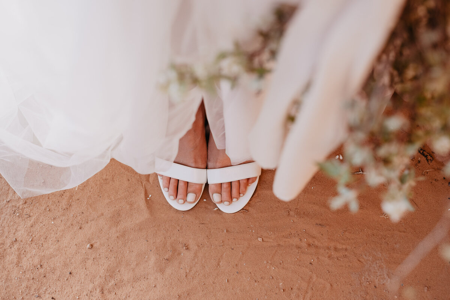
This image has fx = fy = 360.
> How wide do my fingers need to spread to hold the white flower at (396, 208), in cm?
2.6 cm
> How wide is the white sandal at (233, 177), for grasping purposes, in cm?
9.7 cm
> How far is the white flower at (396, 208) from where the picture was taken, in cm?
32.0 cm
